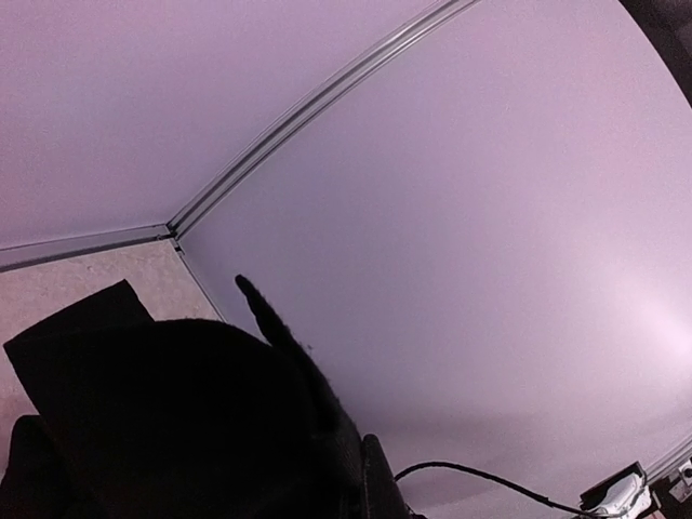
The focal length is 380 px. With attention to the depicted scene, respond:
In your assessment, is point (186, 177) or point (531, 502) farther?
point (531, 502)

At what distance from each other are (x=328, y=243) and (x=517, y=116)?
15.03 inches

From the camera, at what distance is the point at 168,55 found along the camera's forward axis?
292 mm

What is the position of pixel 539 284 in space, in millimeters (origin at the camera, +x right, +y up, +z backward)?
(319, -41, -581)

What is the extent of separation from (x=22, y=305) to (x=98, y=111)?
220mm

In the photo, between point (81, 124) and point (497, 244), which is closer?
point (81, 124)

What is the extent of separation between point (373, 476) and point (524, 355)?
624 millimetres

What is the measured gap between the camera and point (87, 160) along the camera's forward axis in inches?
13.04

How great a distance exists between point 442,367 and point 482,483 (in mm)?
292

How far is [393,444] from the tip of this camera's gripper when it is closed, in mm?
663

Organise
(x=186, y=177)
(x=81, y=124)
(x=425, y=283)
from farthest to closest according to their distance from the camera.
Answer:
(x=425, y=283), (x=186, y=177), (x=81, y=124)

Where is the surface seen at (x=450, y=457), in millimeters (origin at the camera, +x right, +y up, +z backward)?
(201, -385, -659)

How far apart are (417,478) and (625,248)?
58.9 cm

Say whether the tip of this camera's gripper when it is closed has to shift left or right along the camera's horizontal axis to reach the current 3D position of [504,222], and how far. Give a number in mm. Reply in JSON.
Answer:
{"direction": "right", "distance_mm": 252}

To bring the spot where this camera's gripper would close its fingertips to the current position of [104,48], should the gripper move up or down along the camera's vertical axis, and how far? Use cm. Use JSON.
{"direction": "up", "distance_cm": 22.0}

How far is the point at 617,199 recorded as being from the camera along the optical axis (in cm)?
53.1

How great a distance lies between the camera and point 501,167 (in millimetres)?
567

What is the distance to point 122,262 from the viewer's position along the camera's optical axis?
48.3 centimetres

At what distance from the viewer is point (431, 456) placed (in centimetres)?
66.5

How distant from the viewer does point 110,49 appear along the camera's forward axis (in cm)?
23.5

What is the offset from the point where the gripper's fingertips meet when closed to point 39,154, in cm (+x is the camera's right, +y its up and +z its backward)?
(-28.7, 14.9, -17.0)

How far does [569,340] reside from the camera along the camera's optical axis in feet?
1.912

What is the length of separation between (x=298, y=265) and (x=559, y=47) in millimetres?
599

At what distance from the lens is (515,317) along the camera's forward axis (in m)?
0.597

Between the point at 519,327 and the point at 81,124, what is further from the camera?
the point at 519,327

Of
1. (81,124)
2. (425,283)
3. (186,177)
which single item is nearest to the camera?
(81,124)

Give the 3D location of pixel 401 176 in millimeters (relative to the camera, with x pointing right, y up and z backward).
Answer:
(88, 134, -601)
